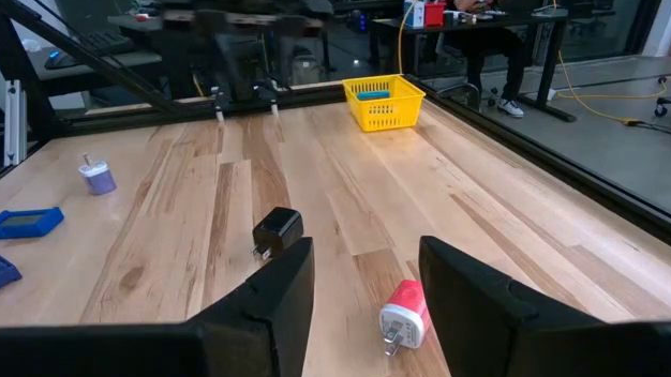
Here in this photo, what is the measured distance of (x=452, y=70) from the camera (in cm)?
350.1

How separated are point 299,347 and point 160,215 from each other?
384 mm

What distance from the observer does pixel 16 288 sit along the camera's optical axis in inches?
12.36

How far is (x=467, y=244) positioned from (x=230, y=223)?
249mm

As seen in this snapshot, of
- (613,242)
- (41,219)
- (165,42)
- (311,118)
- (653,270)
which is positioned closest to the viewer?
(653,270)

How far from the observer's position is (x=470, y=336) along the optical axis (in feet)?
0.242

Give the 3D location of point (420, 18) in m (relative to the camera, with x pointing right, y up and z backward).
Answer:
(0.675, 1.348, -2.734)

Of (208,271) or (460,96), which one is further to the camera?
(460,96)

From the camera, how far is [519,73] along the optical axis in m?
3.187

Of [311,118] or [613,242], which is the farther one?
[311,118]

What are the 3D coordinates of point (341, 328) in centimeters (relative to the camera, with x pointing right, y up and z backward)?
(0.4, -10.3, -25.4)

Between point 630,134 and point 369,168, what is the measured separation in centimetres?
357.3

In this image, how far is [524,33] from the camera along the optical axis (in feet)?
10.924

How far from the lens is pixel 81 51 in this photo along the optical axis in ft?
2.166

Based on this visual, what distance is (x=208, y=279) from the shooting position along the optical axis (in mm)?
310

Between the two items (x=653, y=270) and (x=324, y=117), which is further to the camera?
(x=324, y=117)

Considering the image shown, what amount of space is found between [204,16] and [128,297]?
11.23 inches

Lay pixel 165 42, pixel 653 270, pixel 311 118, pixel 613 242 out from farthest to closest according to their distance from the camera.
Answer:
pixel 165 42
pixel 311 118
pixel 613 242
pixel 653 270

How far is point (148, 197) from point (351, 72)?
150.50 inches

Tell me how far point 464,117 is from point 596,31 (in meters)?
5.382

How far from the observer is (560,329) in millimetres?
49

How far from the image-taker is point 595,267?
0.944 feet

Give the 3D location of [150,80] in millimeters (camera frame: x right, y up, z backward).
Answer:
(-607, 353, -1134)
